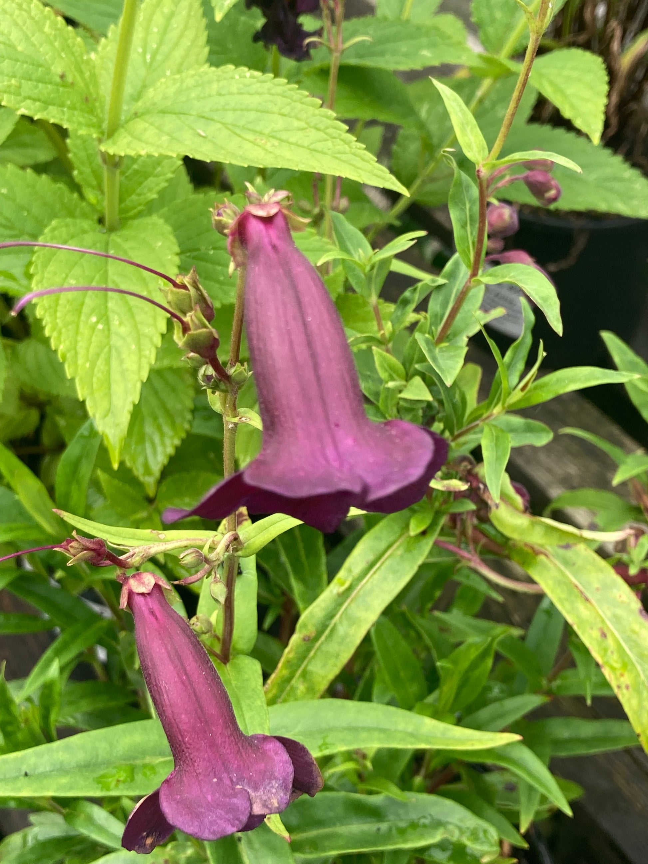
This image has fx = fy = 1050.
Question: So which is further, the green plant stem @ <231, 463> or the drooping purple bloom @ <312, 400>?
Answer: The green plant stem.

Question: What's the distance from my viewpoint to the spot at <185, 725> (centimetres)?
Answer: 16.2 cm.

Question: Is it the spot at <292, 408> or the spot at <211, 125> that's farther from the camera?
Answer: The spot at <211, 125>.

